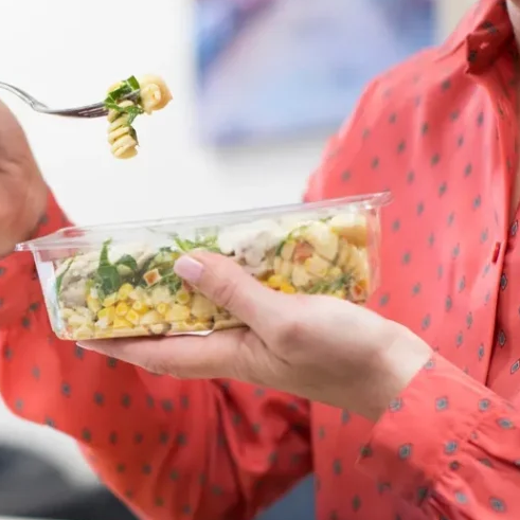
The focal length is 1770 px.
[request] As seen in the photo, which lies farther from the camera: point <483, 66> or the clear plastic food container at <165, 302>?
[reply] Point <483, 66>
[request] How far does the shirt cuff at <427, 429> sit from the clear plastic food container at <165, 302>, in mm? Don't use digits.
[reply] One hundred forty-five millimetres
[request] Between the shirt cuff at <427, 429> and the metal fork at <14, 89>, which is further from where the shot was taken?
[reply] The metal fork
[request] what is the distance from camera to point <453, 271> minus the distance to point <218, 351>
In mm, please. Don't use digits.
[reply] One hundred sixty-four millimetres
